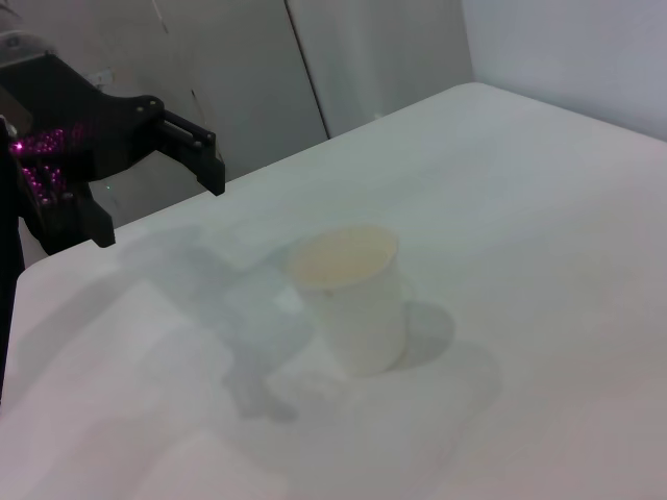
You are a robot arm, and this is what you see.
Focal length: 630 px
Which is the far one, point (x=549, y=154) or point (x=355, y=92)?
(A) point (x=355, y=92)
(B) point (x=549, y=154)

A

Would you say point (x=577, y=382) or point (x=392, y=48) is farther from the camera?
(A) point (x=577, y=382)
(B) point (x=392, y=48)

B

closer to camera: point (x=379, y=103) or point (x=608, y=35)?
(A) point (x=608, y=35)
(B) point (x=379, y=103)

A

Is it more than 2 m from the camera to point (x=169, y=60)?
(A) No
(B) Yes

A

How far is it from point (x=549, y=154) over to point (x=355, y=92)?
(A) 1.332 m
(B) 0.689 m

B

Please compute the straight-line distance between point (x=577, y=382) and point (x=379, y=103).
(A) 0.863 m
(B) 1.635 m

A

